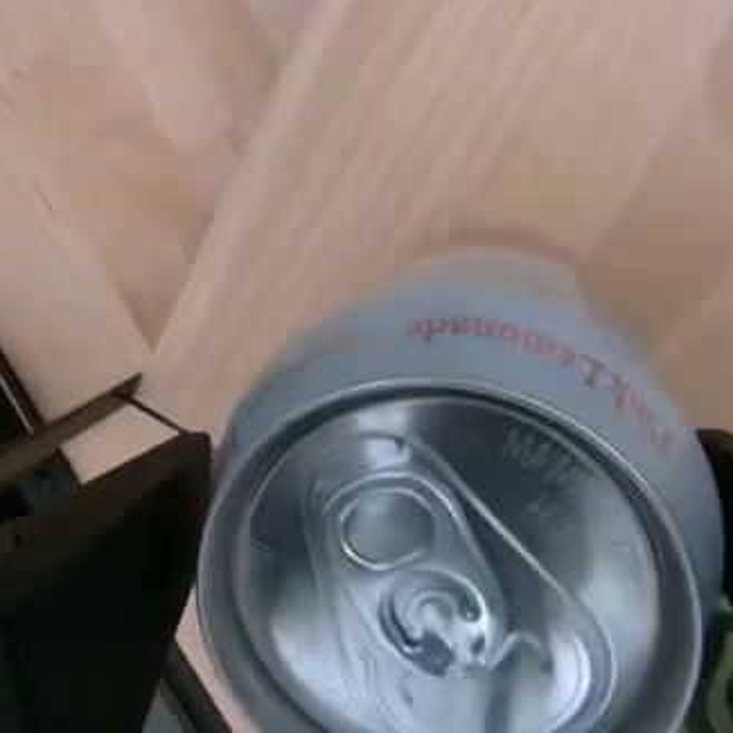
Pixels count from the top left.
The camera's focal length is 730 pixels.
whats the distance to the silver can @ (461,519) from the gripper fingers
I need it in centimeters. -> 2.5 centimeters
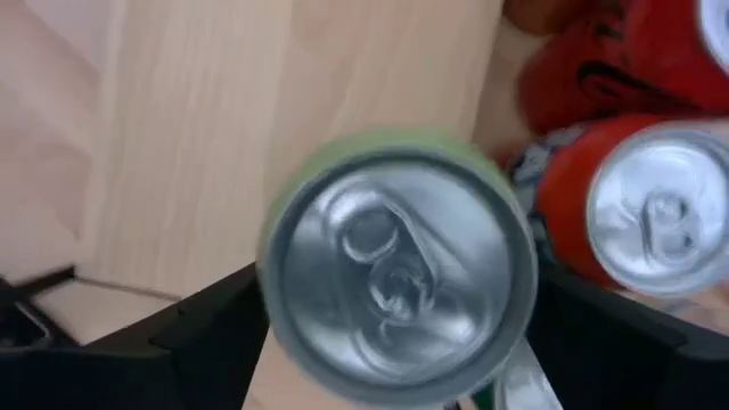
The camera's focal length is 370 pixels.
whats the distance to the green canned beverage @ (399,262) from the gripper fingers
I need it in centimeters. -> 2.8 centimeters
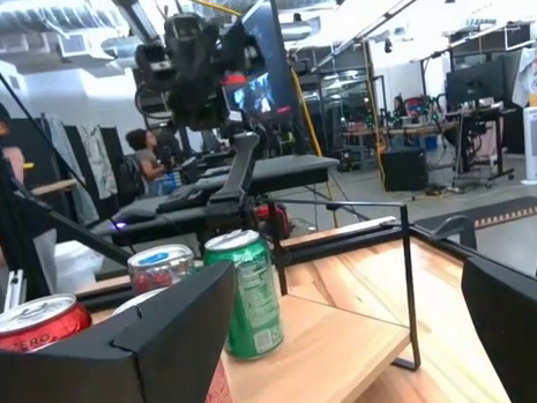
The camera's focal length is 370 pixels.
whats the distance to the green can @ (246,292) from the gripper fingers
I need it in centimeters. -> 27.1 centimeters
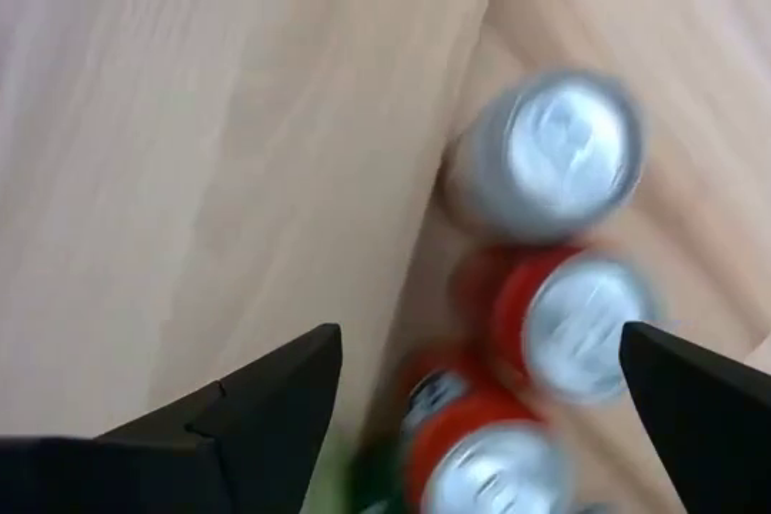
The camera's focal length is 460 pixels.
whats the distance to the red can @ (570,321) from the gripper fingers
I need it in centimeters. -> 6.7 centimeters
